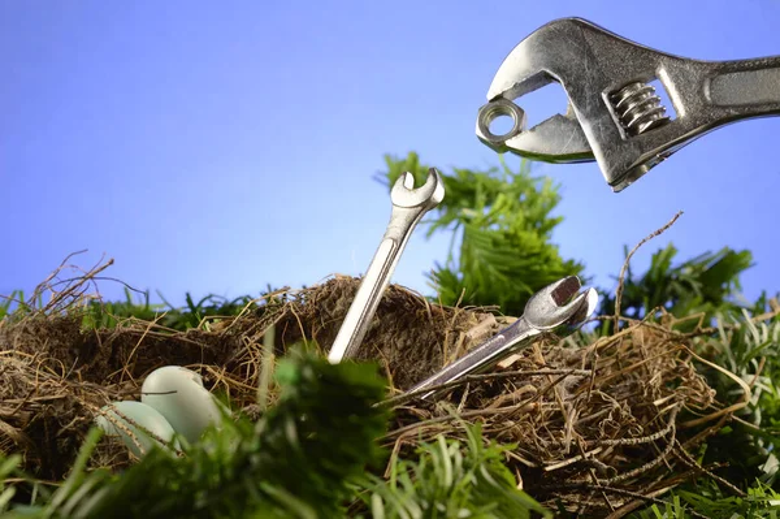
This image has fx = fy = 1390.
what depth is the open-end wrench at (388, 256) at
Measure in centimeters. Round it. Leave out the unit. 48
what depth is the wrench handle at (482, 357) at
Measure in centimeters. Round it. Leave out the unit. 45
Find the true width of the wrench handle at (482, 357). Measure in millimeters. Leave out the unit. 8
